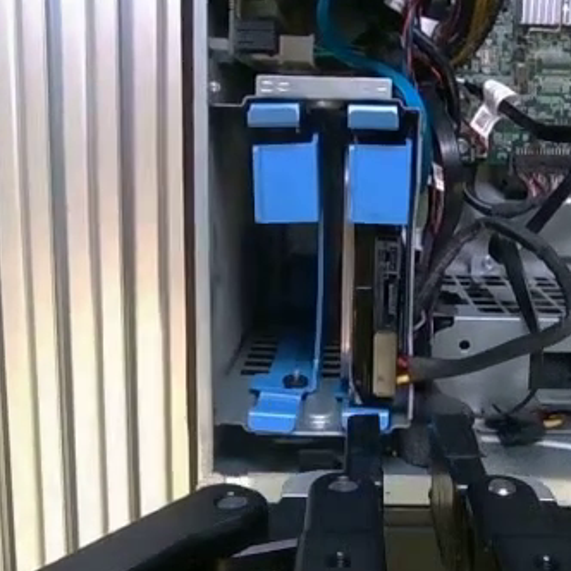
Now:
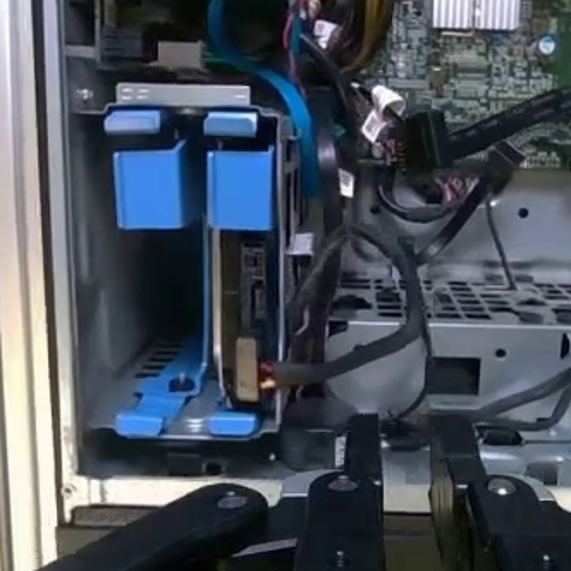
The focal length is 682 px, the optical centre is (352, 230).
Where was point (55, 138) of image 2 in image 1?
[201, 131]
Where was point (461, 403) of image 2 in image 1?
[567, 398]
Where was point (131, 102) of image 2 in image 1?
[270, 94]
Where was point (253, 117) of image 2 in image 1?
[395, 110]
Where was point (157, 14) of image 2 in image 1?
[271, 8]
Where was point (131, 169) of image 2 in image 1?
[270, 162]
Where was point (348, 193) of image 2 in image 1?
[441, 188]
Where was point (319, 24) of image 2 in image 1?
[421, 20]
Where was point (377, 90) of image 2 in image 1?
[490, 85]
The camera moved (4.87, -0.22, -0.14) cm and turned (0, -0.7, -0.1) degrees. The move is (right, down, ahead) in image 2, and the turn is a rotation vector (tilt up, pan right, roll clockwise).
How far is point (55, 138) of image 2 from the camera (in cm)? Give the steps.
Match in image 1: (201, 131)
Lens distortion: small
Corrected for the turn = (201, 131) rotated by (0, 0.7, 0.1) degrees = (210, 131)
Parallax in x = 210 − 55 = 155 px
Pixels from centre = 210 − 352 = -142 px
Depth = (focal length × move right − pixels from centre × move ahead) / parallax = (682 × 4.87 − (-142) × (-0.14)) / 155 = (3321.34 − 19.88) / 155 = 3301.46 / 155 = 21.3 cm
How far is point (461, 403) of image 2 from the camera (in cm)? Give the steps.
Match in image 1: (567, 398)
Lens distortion: small
Corrected for the turn = (567, 398) rotated by (0, 0.7, 0.1) degrees = (576, 399)
Parallax in x = 576 − 461 = 115 px
Pixels from centre = 576 − 352 = 224 px
Depth = (focal length × move right − pixels from centre × move ahead) / parallax = (682 × 4.87 − 224 × (-0.14)) / 115 = (3321.34 − (-31.36)) / 115 = 3352.7 / 115 = 29.2 cm
